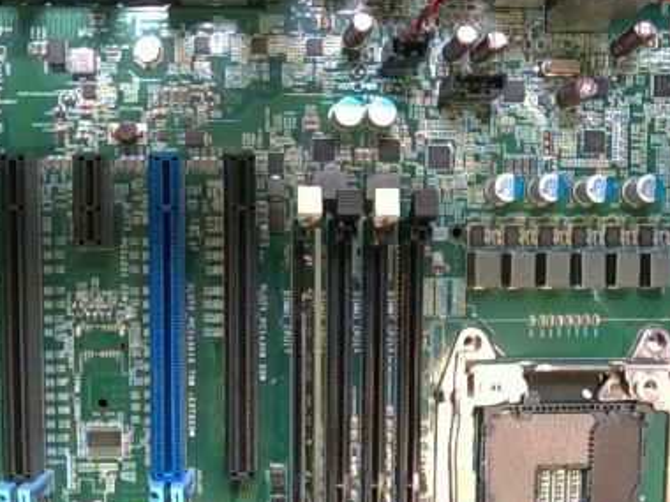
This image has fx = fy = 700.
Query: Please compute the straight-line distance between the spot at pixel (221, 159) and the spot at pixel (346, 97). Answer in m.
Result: 0.039 m
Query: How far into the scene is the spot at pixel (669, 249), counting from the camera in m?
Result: 0.219 m
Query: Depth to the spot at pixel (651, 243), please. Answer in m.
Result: 0.218 m
